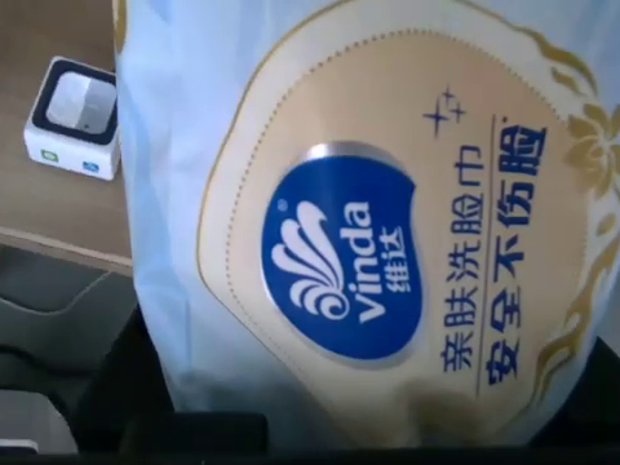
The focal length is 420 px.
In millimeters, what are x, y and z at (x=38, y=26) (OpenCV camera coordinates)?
(-367, -279, 552)

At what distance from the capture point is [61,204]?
0.491 meters

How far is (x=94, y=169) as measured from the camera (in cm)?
49.1

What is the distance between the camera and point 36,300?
103.8 cm

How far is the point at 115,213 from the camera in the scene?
20.08 inches

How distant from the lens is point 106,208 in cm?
50.9

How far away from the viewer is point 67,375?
103.8 centimetres

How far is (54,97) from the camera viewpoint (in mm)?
461

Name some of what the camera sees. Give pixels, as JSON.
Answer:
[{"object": "tissue pack", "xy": [376, 233]}]

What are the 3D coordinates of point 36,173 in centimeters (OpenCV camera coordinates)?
(-32.8, -7.1, 49.2)

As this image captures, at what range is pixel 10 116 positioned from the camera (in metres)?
0.501
